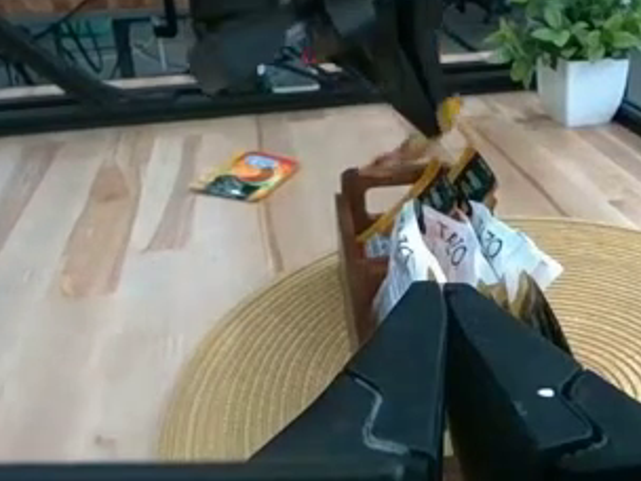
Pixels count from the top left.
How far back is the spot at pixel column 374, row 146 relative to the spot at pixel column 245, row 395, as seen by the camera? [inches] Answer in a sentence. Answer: Relative to the spot at pixel column 245, row 395, the spot at pixel column 374, row 146 is further back by 11.6 in.
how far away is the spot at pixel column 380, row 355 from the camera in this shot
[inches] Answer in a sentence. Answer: From the lens, the spot at pixel column 380, row 355 is about 3.1 in away.
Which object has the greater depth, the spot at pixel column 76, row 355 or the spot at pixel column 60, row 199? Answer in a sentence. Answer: Of the spot at pixel column 76, row 355 and the spot at pixel column 60, row 199, the camera is farther from the spot at pixel column 60, row 199.
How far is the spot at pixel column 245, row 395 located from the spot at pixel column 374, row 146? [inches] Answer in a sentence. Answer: The distance of the spot at pixel column 245, row 395 from the spot at pixel column 374, row 146 is about 13.7 in.
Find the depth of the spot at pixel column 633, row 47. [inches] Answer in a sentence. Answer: The z-distance from the camera to the spot at pixel column 633, row 47 is 22.8 in.
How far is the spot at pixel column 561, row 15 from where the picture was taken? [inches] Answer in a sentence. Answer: The distance between the camera and the spot at pixel column 561, row 15 comes out to 23.5 in.
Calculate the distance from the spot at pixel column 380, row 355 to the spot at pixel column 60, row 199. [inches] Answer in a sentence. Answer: The distance separating the spot at pixel column 380, row 355 and the spot at pixel column 60, row 199 is roughly 21.2 in.
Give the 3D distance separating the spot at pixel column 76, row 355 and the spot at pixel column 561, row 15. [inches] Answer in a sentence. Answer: The distance from the spot at pixel column 76, row 355 to the spot at pixel column 561, row 15 is 19.2 in.
